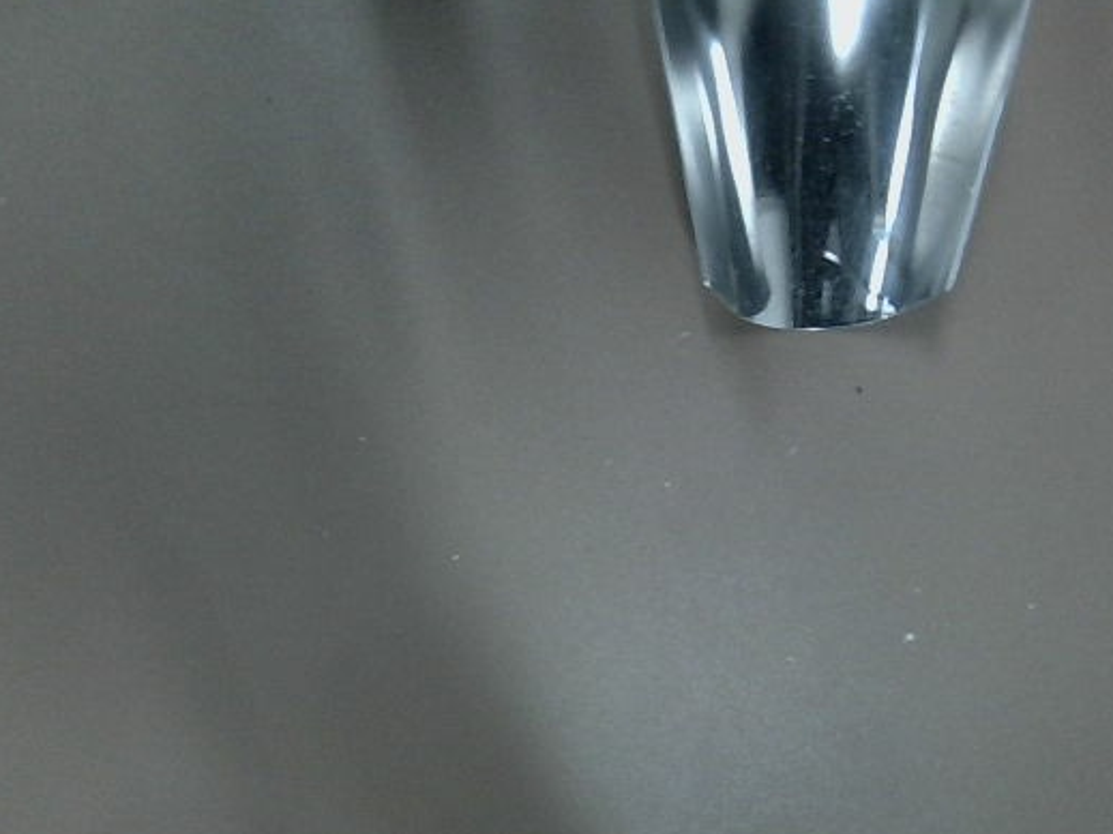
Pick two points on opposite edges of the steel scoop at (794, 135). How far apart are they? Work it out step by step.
Physical span ≈ 8.6 cm
Edges: (674, 135), (998, 135)
Span in pixels = 998 - 674 = 324 px
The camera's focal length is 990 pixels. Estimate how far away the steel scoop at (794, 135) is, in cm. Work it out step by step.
Depth = focal length · physical span / span in pixels = 990 · 8.6 / 324 = 26.3 cm
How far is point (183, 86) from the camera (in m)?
0.272
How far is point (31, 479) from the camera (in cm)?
28.5
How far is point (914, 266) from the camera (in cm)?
27.4
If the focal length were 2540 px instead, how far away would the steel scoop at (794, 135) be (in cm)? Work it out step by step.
Depth = focal length · physical span / span in pixels = 2540 · 8.6 / 324 = 67.4 cm
